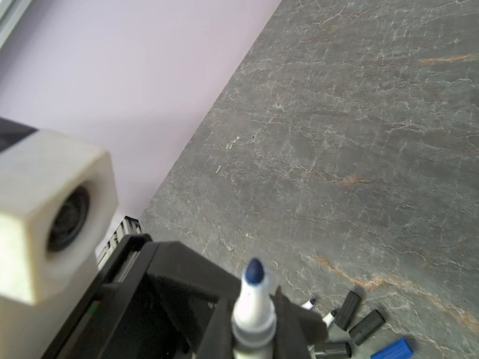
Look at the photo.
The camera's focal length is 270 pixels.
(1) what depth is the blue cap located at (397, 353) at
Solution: 23.6 cm
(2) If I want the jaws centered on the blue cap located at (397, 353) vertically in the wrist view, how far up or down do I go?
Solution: Down 16.0 cm
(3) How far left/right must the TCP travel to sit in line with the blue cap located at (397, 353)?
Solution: Right 12.8 cm
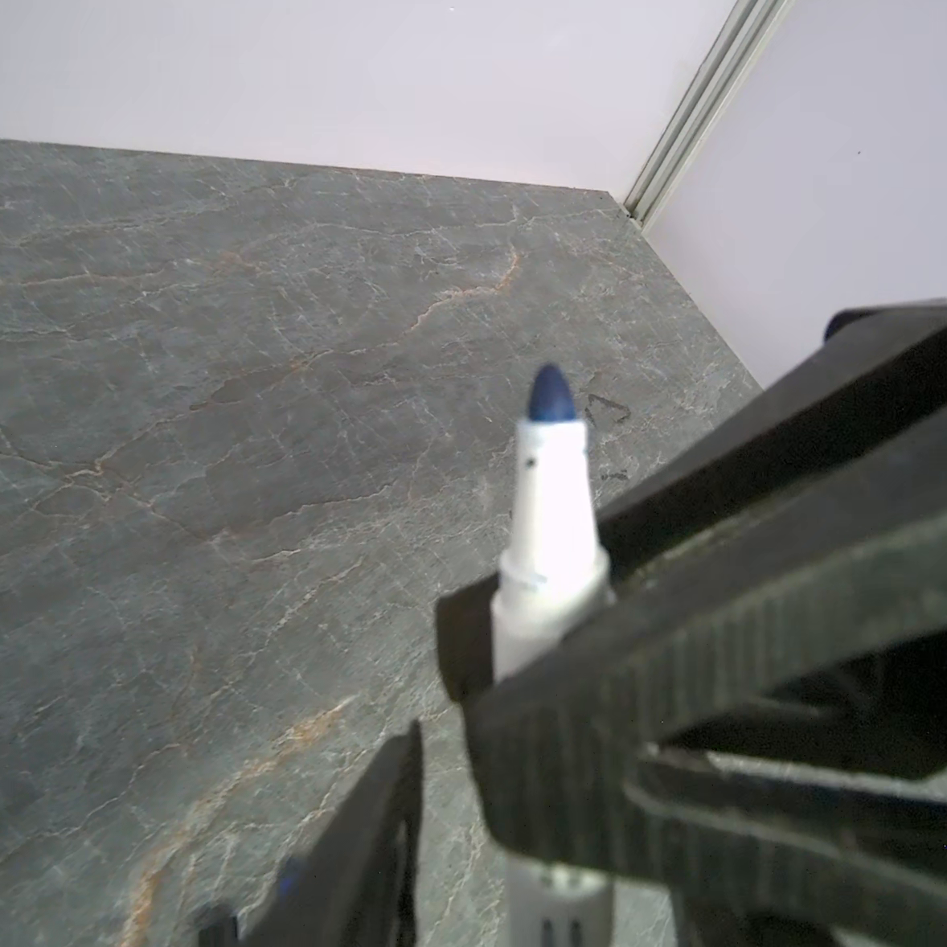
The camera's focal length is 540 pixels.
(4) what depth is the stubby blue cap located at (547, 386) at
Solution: 6.7 cm
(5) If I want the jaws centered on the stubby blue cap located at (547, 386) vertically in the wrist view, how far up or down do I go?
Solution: Up 6.5 cm
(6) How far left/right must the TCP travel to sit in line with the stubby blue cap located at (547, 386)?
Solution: Right 0.3 cm
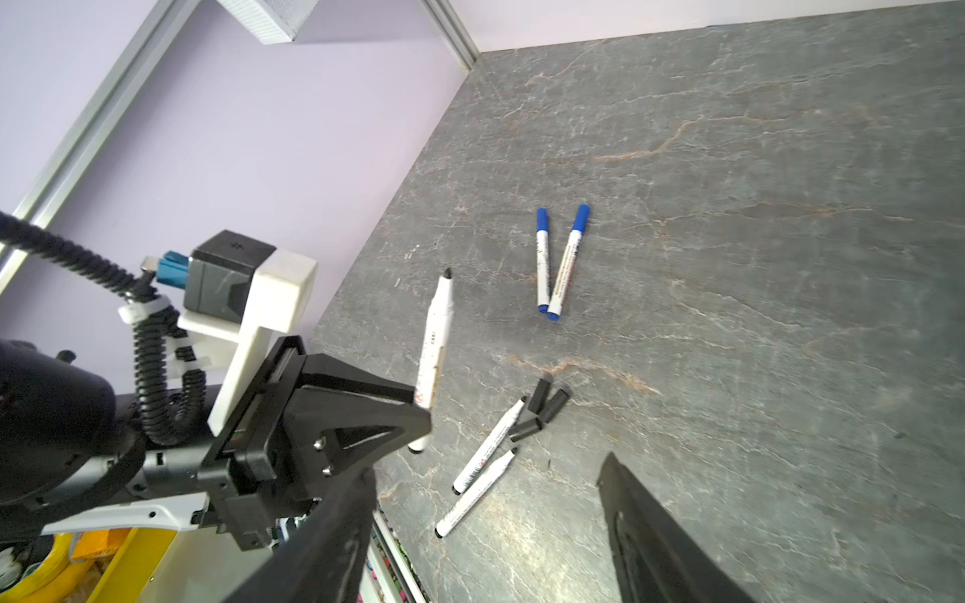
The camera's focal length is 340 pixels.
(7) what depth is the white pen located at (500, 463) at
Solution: 35.5 cm
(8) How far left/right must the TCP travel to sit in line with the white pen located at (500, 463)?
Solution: Right 1.7 cm
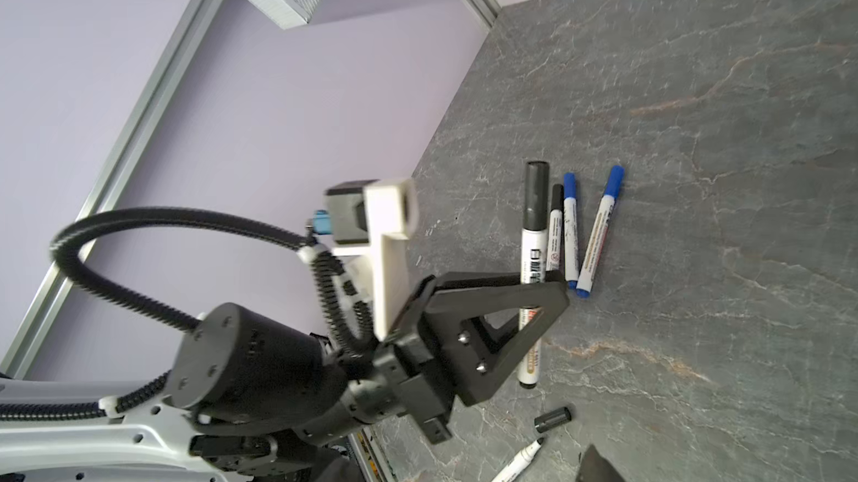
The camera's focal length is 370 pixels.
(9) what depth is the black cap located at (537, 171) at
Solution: 19.7 cm
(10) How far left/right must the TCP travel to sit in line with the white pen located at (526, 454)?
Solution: Right 5.9 cm
